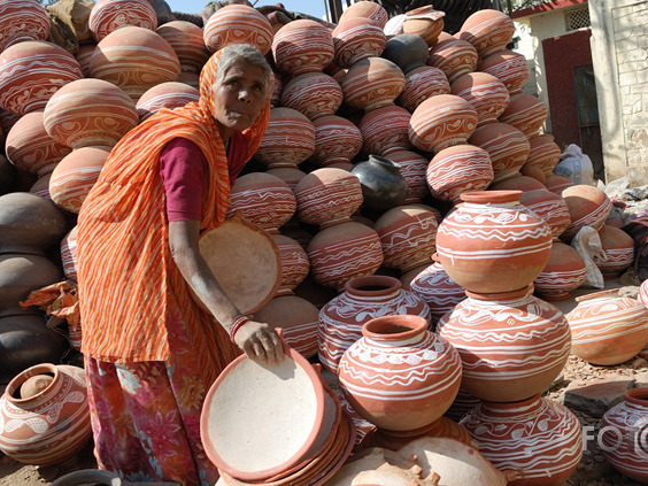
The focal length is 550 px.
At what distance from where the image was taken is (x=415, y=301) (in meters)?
2.87

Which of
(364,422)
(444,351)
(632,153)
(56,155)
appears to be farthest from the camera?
(632,153)

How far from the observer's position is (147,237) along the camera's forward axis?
1911 mm

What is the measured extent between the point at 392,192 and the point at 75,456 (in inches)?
107

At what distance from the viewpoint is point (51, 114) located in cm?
357

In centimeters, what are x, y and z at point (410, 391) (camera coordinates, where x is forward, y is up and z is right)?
(184, -50, 29)

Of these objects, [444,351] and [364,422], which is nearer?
[444,351]

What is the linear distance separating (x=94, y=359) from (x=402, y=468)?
1.18 meters

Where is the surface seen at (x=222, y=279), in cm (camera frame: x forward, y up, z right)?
(219, -15, -40)

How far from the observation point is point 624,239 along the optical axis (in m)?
5.07

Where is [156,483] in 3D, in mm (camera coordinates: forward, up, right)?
(2020, -875, -609)

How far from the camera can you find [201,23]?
6.81 meters

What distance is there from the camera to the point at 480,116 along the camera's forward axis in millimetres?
5121

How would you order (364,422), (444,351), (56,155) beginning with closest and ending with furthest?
(444,351) < (364,422) < (56,155)

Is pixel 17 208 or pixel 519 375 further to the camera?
pixel 17 208

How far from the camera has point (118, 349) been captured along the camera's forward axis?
1927mm

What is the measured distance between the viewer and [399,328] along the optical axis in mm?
2092

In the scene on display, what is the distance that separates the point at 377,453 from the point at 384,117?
3543 mm

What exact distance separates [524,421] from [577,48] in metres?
11.6

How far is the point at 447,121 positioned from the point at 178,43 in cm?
235

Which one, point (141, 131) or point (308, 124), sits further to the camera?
point (308, 124)

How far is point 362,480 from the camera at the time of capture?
160cm

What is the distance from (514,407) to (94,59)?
3.80 meters
